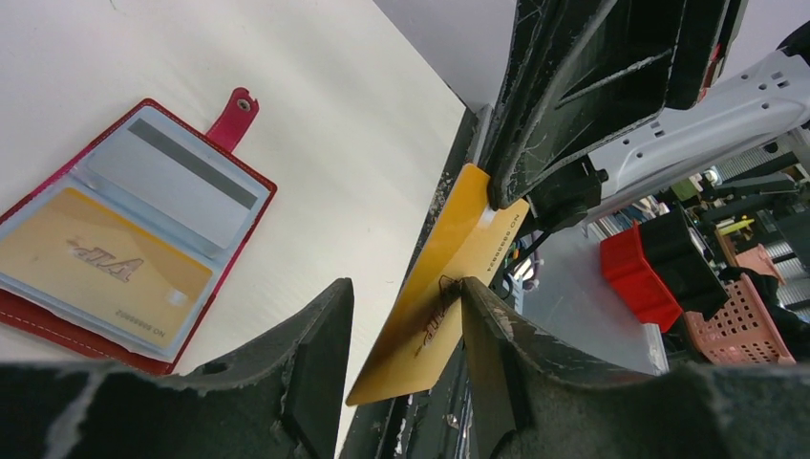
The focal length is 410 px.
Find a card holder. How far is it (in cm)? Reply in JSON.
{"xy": [125, 236], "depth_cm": 22.3}
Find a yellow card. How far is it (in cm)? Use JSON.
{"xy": [471, 238], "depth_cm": 14.0}
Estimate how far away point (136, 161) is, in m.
0.24
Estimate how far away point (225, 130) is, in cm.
30.4
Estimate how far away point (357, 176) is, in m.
0.40
